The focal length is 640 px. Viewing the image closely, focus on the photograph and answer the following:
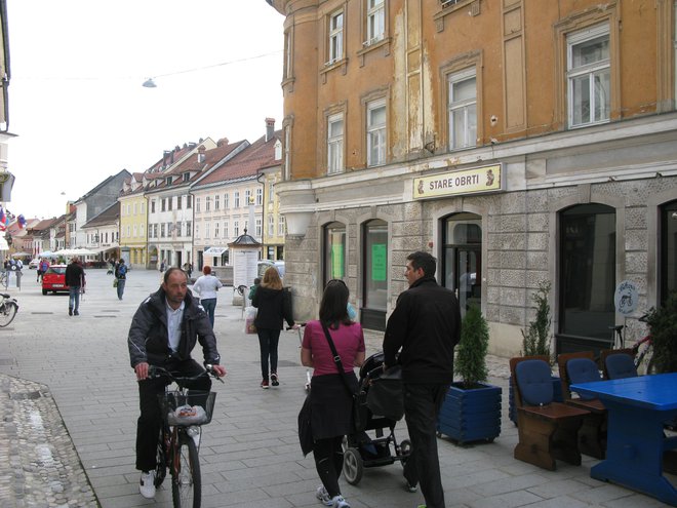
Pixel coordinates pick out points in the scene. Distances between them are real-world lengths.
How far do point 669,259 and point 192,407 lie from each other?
8.49 meters

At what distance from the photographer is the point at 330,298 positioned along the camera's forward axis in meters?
4.74

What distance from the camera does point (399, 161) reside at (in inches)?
619

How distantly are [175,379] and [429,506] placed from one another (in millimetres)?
2062

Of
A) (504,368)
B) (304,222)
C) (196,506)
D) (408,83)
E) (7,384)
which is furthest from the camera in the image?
(304,222)

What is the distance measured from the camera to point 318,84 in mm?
19141

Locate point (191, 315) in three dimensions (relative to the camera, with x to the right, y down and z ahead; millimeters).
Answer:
(-1146, 479, 5020)

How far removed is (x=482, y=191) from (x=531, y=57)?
271 cm

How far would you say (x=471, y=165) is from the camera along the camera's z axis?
44.5ft

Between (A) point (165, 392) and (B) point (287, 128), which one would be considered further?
(B) point (287, 128)

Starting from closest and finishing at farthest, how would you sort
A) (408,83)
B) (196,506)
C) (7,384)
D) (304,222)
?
(196,506), (7,384), (408,83), (304,222)

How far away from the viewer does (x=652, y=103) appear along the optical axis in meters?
10.3

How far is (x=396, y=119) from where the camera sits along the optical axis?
1597 centimetres

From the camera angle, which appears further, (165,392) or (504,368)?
(504,368)

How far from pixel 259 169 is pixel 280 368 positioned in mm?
44341

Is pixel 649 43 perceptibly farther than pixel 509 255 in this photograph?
No

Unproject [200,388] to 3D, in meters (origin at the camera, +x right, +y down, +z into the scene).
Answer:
(-1.06, 1.03, 4.94)

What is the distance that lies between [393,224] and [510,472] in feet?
34.8

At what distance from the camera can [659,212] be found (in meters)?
10.2

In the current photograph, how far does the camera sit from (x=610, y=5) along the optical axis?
10945 millimetres

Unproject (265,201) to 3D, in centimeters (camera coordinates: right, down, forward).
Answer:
(-614, -438, 5400)

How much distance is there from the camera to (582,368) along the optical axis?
648 cm

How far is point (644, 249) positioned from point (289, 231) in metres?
11.6
